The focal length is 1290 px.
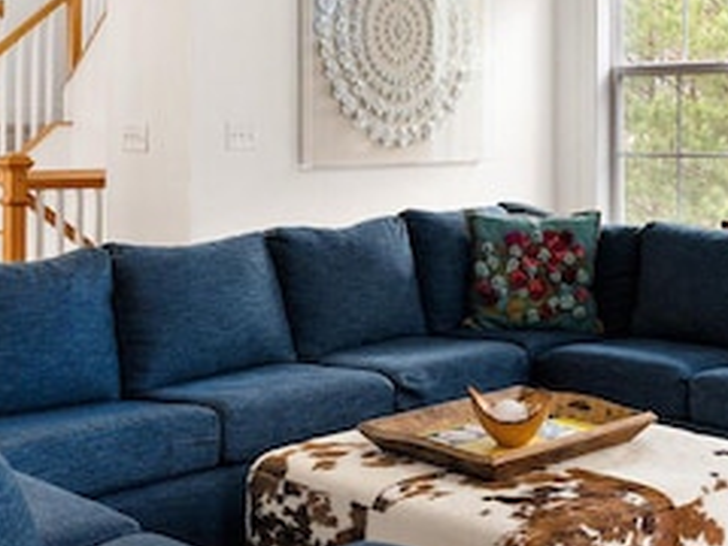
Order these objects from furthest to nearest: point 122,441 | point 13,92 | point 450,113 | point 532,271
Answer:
point 13,92
point 450,113
point 532,271
point 122,441

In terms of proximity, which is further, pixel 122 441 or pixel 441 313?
pixel 441 313

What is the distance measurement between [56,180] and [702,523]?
3.46 m

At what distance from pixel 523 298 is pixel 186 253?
1.24 m

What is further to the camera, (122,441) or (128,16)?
(128,16)

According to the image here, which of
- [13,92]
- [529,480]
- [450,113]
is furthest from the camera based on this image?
[13,92]

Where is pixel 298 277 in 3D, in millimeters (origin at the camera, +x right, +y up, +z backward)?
(-209, -11, -4263)

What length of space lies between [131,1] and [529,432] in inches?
120

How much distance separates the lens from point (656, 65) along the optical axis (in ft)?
19.8

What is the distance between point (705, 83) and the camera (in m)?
5.85

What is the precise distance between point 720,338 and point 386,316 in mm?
1119

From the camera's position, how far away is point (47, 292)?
362cm

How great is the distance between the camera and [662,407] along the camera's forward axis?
391 centimetres

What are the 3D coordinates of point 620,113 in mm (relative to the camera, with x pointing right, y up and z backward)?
(1261, 783, -6246)

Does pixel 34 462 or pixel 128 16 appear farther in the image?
pixel 128 16

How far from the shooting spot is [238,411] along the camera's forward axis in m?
3.56

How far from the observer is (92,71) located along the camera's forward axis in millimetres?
6668

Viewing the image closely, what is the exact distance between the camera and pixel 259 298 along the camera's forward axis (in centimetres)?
408

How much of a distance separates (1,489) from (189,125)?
11.9ft

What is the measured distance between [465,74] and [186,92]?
1506mm

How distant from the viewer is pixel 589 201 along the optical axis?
626cm

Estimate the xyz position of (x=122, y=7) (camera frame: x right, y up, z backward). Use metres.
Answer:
(-0.98, 1.08, -5.28)

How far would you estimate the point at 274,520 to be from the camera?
9.71 ft
